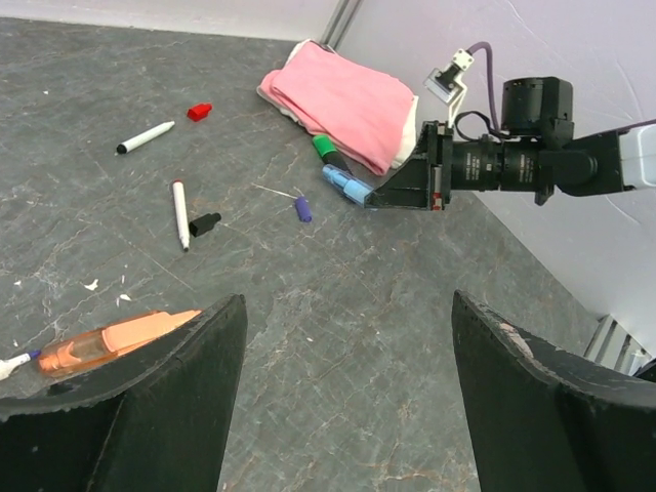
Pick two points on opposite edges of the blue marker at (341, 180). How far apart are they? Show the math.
Physical size ≈ 6.5 cm
Opposite edges: (322, 168), (365, 196)
Size in pixels = sqrt((365 - 322)^2 + (196 - 168)^2) = 51 px
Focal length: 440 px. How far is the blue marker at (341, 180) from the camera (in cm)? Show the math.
Depth = focal length * physical size / size in pixels = 440 * 6.5 / 51 = 56.1 cm
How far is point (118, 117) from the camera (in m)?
0.465
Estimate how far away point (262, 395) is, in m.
0.352
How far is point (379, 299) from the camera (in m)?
0.486
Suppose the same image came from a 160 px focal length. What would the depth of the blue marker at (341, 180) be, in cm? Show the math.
Depth = focal length * physical size / size in pixels = 160 * 6.5 / 51 = 20.4 cm
